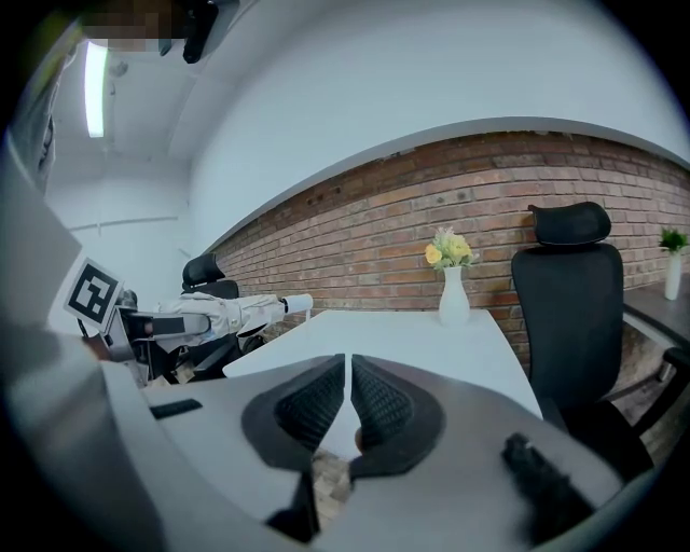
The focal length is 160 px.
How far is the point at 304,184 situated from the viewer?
0.754 m

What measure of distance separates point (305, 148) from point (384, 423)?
945mm

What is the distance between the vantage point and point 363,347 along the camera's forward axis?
1.626 ft

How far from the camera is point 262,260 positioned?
1210 mm

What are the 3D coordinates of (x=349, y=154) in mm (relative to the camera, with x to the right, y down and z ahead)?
(9, -488, 570)

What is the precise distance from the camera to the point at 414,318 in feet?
2.049

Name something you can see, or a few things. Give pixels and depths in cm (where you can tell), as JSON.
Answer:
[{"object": "umbrella", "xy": [233, 314], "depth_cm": 20.0}, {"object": "black office chair", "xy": [571, 292]}]

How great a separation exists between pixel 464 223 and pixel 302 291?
94.2 centimetres

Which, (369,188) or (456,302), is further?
(369,188)

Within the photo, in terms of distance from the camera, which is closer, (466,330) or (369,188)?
(466,330)

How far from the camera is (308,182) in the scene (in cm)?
74.4

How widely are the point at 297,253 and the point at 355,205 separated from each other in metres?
0.479

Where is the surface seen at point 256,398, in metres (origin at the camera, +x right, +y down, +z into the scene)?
(-0.038, 0.052, 0.053)

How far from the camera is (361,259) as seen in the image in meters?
0.784

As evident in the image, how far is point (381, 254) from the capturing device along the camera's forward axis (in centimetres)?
73.1

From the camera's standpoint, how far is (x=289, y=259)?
1.041 metres

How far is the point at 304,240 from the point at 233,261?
109.1 cm

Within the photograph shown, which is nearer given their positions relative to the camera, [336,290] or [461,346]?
[461,346]
